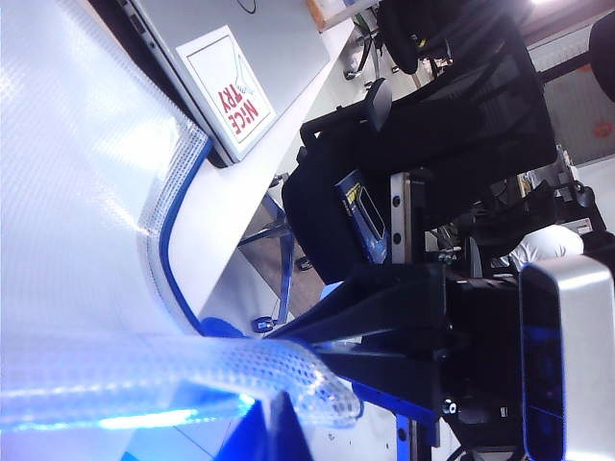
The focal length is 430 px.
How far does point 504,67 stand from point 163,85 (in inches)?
35.52

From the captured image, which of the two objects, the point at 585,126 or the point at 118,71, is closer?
the point at 118,71

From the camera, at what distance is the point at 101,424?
22.8 cm

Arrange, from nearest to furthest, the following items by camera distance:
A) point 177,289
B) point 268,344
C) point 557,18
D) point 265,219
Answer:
point 268,344, point 177,289, point 265,219, point 557,18

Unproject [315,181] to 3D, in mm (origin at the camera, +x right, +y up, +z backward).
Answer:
(0, 121, -1059)

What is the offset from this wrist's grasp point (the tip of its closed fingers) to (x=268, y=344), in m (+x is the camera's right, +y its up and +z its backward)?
(-0.011, -0.010, -0.089)

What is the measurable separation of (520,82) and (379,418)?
0.85 metres

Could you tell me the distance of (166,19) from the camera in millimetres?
324

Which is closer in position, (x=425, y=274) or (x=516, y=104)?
(x=425, y=274)

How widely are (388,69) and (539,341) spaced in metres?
3.46

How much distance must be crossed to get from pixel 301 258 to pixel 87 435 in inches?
55.75

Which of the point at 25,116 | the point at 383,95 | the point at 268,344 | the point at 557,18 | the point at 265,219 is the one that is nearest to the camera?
the point at 268,344

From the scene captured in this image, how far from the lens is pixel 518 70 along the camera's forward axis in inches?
39.08

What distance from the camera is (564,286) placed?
0.476ft

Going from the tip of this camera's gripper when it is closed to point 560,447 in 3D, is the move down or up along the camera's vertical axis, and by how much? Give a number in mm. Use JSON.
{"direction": "down", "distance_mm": 36}

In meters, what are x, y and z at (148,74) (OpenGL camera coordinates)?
(-0.124, 0.117, -0.324)

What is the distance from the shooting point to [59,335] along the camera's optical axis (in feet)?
0.72

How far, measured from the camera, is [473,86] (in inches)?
40.73

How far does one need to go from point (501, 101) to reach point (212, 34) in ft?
2.79

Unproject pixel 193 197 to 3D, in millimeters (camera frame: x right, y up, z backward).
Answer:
(-93, 26, -333)

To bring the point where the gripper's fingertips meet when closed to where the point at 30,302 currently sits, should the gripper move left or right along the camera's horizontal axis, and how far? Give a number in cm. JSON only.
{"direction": "left", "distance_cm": 13.1}

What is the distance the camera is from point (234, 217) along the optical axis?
1.208 ft

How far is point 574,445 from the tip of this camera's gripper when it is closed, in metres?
0.11

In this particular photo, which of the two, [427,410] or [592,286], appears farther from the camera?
[427,410]

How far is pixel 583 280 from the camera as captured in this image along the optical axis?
0.473ft

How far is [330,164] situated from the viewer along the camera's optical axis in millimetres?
1083

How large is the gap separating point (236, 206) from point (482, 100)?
86.0 cm
